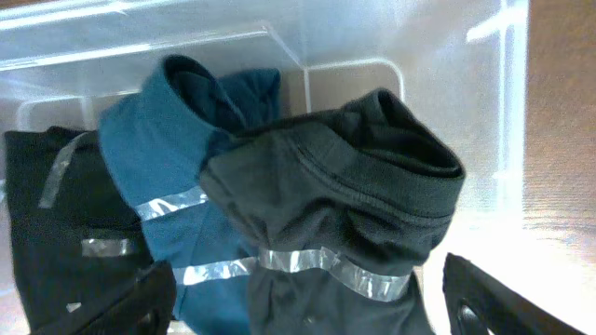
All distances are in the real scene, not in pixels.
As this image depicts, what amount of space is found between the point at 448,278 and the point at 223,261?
147 mm

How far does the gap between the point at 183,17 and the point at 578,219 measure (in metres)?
0.31

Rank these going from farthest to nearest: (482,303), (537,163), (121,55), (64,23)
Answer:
(537,163) > (121,55) > (64,23) > (482,303)

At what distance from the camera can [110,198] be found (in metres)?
0.24

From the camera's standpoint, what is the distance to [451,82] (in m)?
0.23

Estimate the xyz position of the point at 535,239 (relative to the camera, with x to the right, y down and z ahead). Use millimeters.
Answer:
(192, 59, 240)

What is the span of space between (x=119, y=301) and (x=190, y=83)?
0.413 ft

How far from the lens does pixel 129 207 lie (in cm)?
23.7

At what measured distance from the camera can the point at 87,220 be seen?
23.2cm

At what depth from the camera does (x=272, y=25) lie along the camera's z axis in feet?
0.55

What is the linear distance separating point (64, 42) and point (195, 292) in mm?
172

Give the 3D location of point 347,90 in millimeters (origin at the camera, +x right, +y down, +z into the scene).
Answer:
(42, -61, 244)

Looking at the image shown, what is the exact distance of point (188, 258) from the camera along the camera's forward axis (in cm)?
20.8

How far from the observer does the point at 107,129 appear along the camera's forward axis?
20.7 centimetres

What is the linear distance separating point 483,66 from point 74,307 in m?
0.37

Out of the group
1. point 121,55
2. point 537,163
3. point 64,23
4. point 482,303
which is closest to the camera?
point 482,303

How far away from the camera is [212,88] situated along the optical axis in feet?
0.57

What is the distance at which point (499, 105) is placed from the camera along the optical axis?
0.23 meters

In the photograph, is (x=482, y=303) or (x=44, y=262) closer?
(x=482, y=303)

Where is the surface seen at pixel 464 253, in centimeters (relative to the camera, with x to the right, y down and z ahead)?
(14.1, 7.3, 25.0)

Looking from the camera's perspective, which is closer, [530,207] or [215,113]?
[215,113]

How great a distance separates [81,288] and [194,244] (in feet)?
0.37

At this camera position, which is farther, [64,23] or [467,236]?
[467,236]
